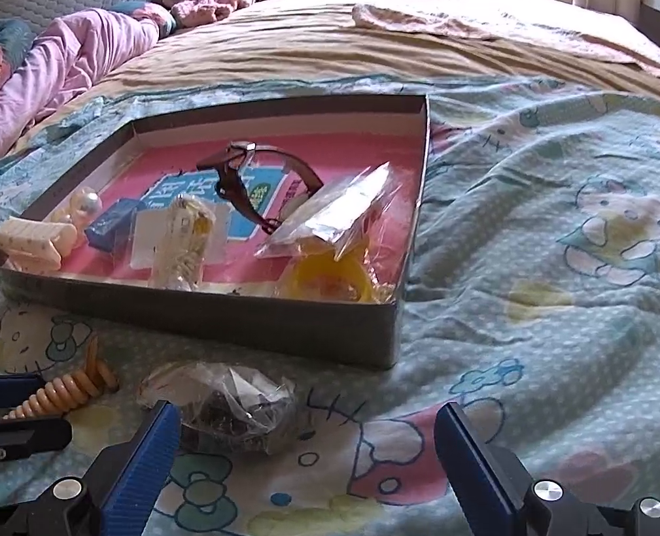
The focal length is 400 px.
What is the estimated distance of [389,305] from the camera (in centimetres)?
14.3

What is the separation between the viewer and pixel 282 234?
0.574ft

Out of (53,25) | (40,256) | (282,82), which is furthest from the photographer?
(53,25)

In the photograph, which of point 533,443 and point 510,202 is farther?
point 510,202

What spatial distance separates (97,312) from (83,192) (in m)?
0.122

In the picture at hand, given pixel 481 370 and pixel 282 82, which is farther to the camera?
pixel 282 82

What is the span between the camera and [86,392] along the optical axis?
6.49 inches

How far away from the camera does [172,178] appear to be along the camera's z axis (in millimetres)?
324

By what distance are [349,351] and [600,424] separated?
0.364 feet

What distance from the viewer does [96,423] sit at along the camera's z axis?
0.157 metres

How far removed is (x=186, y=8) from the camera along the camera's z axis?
135.7 cm

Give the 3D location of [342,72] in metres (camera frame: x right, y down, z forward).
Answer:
(0.020, -0.268, 0.505)

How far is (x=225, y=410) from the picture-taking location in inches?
5.16

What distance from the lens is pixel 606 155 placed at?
0.261 metres

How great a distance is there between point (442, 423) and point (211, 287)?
5.97 inches

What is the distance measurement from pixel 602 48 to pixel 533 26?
181 mm

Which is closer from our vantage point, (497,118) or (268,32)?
(497,118)

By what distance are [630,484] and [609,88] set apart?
1.701 feet

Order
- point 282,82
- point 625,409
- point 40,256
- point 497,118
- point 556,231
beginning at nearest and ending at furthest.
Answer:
point 625,409 → point 556,231 → point 40,256 → point 497,118 → point 282,82

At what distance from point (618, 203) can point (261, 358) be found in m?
0.244

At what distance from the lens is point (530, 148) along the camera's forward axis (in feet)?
0.845

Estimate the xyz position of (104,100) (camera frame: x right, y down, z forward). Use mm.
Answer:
(-440, -347, 664)

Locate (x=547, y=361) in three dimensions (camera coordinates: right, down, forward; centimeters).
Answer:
(9.4, 3.8, 15.1)
